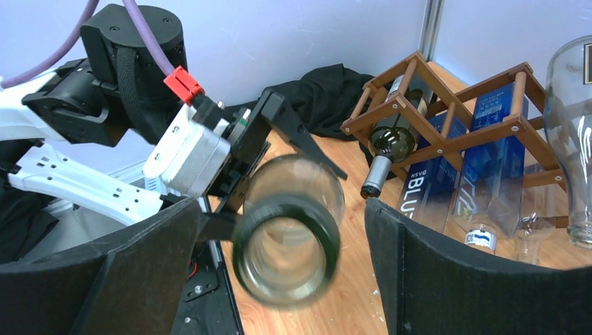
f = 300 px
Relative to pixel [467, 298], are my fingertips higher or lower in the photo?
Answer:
higher
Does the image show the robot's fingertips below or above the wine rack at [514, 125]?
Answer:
below
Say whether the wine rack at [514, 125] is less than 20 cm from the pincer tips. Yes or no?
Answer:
no
